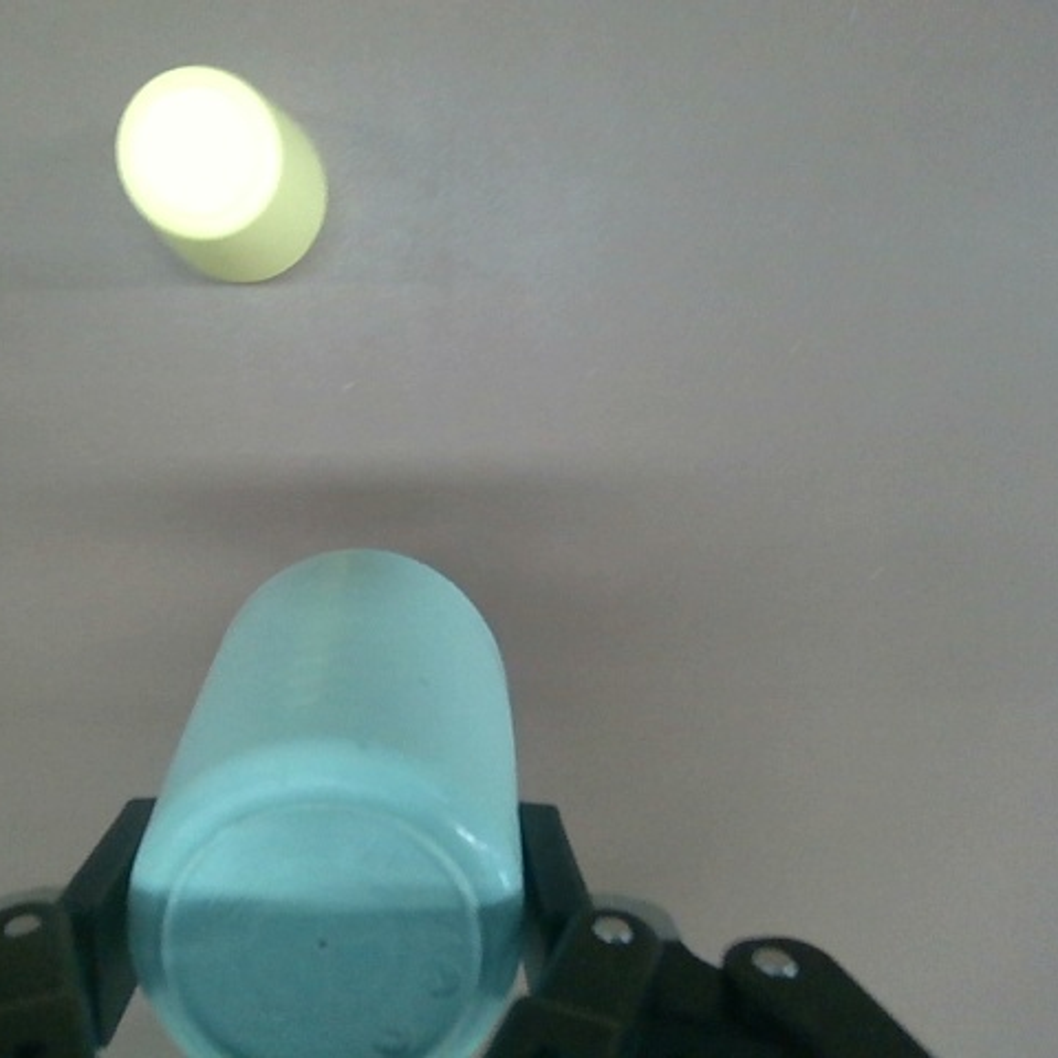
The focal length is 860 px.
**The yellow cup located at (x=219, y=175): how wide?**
Around 2.4 inches

